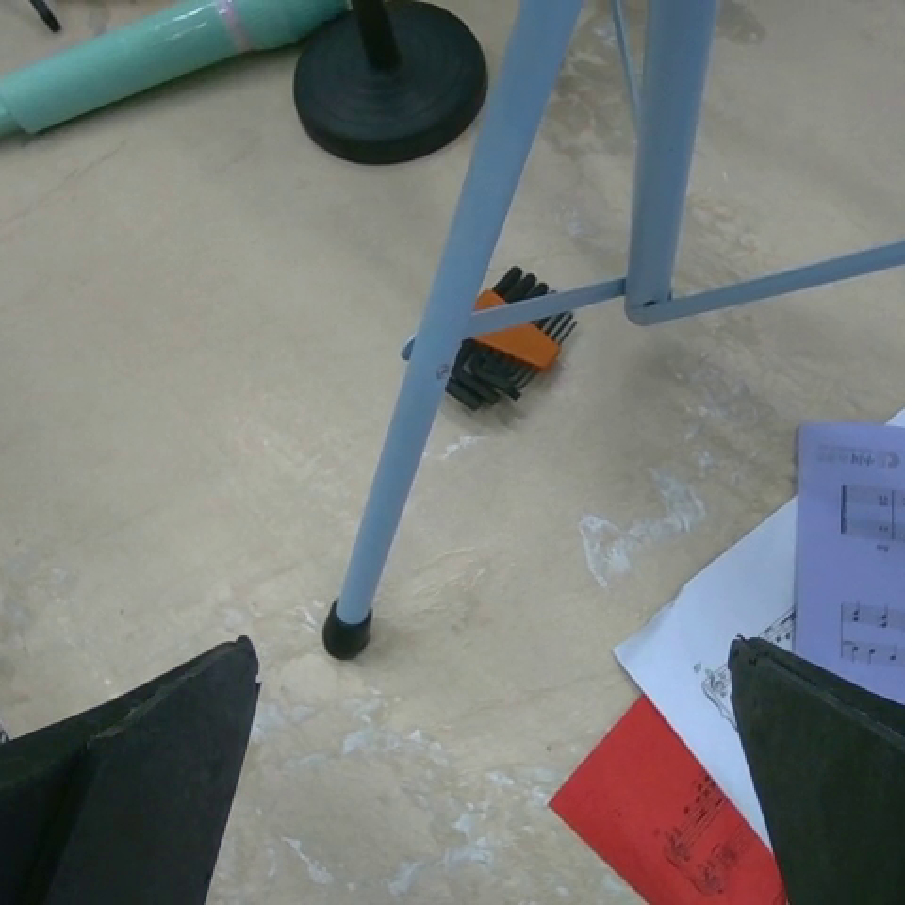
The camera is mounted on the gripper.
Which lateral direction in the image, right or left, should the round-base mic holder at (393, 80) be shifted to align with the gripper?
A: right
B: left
A
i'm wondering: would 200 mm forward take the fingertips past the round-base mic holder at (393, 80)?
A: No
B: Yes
A
